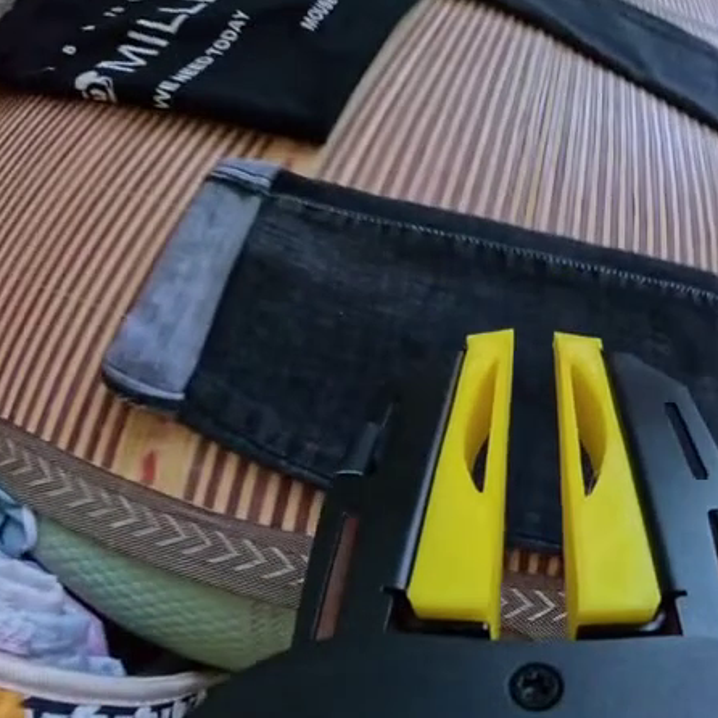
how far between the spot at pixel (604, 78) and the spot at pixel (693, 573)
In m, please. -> roughly 0.510 m
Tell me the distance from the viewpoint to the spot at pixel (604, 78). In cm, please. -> Somewhere near 37.9 cm.
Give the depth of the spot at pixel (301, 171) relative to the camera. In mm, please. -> I'd say 327 mm.
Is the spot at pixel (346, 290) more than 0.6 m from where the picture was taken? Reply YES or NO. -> NO.
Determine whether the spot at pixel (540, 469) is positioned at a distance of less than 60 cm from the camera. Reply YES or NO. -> YES.
